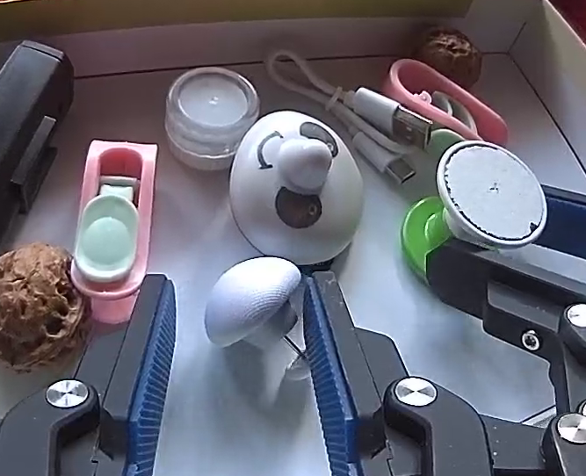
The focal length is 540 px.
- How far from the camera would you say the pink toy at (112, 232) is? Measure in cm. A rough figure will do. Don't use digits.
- twelve centimetres
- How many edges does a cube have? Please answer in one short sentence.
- A cube has twelve edges.
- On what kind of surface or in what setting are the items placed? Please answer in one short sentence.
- The items are lying inside a shallow box with a white interior.
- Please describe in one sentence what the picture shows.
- The picture shows dark gripper jaws with blue ridged pads around a small white mushroom-shaped object, among assorted small items such as walnuts, a white egg-shaped object with a face, a cable and a small round container.
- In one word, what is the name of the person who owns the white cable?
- Unknown
